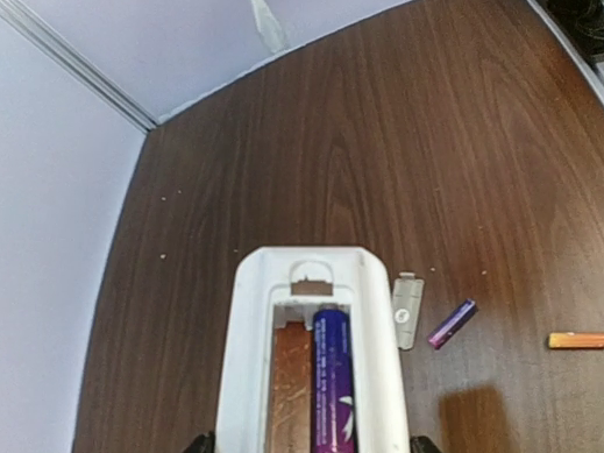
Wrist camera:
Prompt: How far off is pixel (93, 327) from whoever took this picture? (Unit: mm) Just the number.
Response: 531

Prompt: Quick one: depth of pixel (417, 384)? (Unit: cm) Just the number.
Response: 26.2

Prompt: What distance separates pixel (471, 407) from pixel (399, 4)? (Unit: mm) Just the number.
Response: 553

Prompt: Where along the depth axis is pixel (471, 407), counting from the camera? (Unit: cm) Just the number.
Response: 23.2

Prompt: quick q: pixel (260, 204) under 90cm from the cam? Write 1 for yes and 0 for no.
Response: 1

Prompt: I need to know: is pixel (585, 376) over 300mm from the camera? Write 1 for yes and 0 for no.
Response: 0

